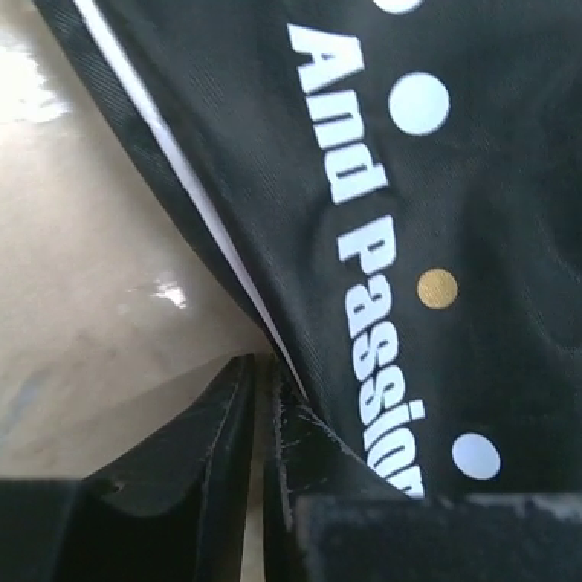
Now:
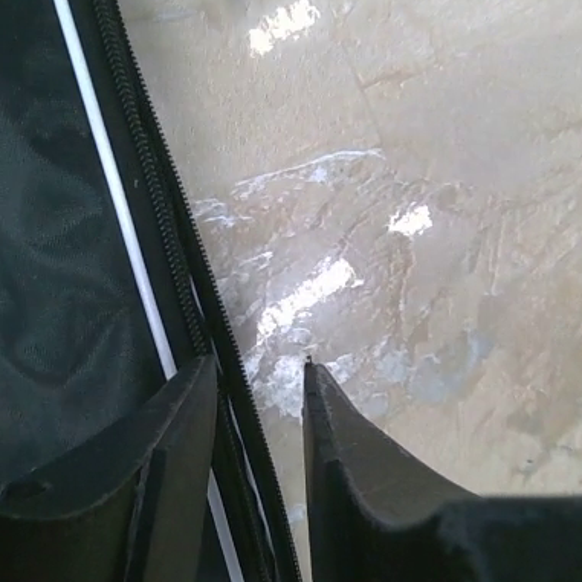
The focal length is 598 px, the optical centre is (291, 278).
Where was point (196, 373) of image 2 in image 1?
on the gripper
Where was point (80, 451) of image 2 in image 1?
on the gripper
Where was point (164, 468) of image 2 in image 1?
on the gripper
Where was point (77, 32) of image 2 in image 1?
out of view
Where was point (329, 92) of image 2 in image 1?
out of view
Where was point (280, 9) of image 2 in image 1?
out of view
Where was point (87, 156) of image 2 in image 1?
out of view
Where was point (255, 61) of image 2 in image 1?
out of view
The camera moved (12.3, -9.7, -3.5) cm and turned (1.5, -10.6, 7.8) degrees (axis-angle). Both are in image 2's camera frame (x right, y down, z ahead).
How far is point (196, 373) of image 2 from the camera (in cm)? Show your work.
In image 1: it moves with the camera, so can't triangulate
Depth by eye ≈ 13.2 cm
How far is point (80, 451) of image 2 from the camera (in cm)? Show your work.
In image 1: it moves with the camera, so can't triangulate
Depth by eye ≈ 8.9 cm
